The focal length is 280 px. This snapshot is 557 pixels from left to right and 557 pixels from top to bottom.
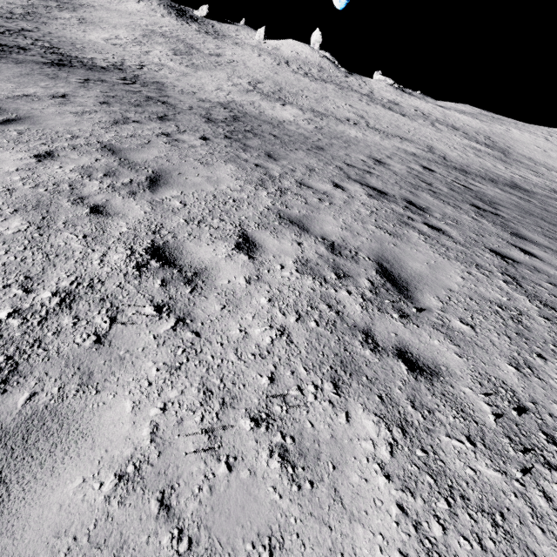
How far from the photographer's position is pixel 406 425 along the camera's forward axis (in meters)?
2.01

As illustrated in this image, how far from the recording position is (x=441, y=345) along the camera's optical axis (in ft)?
9.07

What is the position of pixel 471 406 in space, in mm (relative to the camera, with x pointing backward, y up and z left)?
(-2254, -1032, -1560)

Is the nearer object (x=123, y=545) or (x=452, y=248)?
(x=123, y=545)

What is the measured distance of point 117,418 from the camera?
5.66 ft

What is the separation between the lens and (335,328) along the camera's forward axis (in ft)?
8.79

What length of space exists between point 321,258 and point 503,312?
7.70ft

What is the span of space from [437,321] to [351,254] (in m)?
1.40

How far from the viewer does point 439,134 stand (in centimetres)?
2512

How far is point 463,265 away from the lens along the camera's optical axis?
14.3 ft

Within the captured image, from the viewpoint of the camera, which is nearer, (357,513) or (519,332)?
(357,513)

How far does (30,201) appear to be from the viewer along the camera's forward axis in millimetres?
3562

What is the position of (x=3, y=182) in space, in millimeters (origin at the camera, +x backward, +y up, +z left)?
(-3818, 1319, 3777)

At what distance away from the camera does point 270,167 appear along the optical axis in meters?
6.93

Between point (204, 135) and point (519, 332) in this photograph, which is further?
point (204, 135)

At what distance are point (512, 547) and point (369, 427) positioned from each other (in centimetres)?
89

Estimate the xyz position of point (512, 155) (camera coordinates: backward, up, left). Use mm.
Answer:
(-25047, 11075, -21016)

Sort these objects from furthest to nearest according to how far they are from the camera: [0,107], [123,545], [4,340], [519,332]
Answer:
[0,107], [519,332], [4,340], [123,545]

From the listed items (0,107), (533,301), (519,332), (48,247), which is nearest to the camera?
(48,247)

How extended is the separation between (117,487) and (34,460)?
482 mm

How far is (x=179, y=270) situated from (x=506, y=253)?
231 inches

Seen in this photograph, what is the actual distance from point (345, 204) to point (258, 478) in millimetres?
5111

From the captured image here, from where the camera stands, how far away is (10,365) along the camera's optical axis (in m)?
1.87
